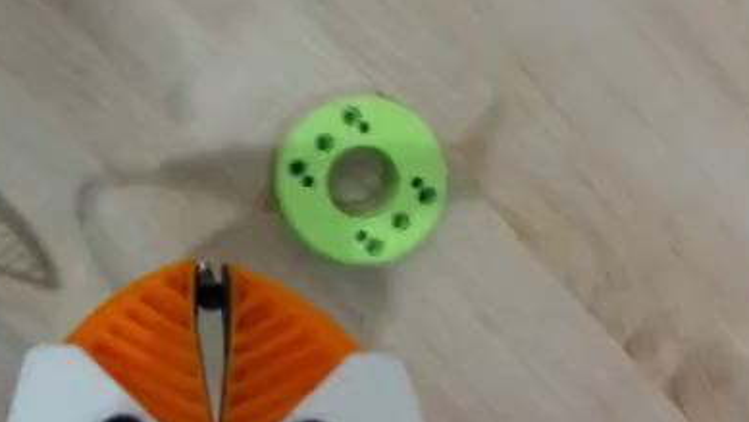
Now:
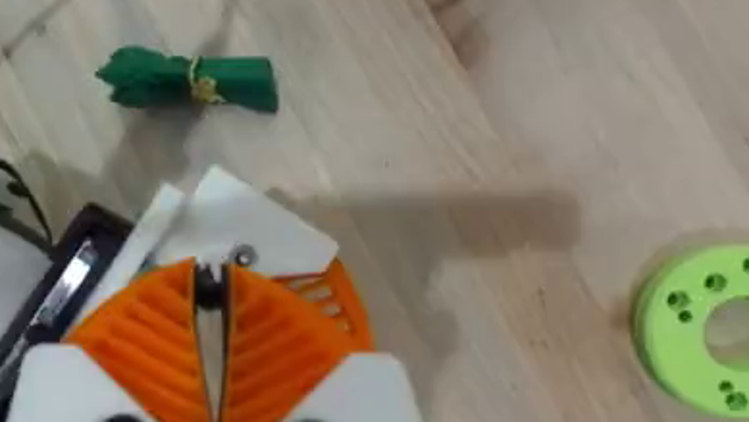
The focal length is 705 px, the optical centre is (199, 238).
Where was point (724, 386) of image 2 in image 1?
[361, 236]
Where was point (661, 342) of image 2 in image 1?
[295, 211]
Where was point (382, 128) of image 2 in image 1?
out of view
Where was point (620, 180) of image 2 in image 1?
[226, 66]
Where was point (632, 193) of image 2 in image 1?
[240, 76]
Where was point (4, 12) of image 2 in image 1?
out of view
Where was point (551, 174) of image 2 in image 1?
[162, 78]
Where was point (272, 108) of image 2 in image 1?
out of view
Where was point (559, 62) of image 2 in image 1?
out of view
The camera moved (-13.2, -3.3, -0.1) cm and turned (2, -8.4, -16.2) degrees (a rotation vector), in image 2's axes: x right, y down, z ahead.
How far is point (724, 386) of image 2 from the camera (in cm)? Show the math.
Match in image 1: (361, 236)
Lens distortion: small
Without the rotation = (361, 236) rotated by (-2, 8.4, 16.2) degrees = (464, 323)
Disparity in x = 464 - 724 = -260 px
Pixels from centre = 464 - 199 = 265 px
Depth = (focal length * move right - pixels from centre * move ahead) / disparity = (705 * (-13.2) - 265 * (-0.1)) / (-260) = (-9306 - (-26.5)) / (-260) = -9279.5 / (-260) = 35.7 cm
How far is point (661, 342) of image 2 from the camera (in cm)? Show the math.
Match in image 1: (295, 211)
Lens distortion: small
Without the rotation = (295, 211) rotated by (-2, 8.4, 16.2) degrees = (402, 278)
Disparity in x = 402 - 661 = -259 px
Pixels from centre = 402 - 199 = 203 px
Depth = (focal length * move right - pixels from centre * move ahead) / disparity = (705 * (-13.2) - 203 * (-0.1)) / (-259) = (-9306 - (-20.3)) / (-259) = -9285.7 / (-259) = 35.9 cm
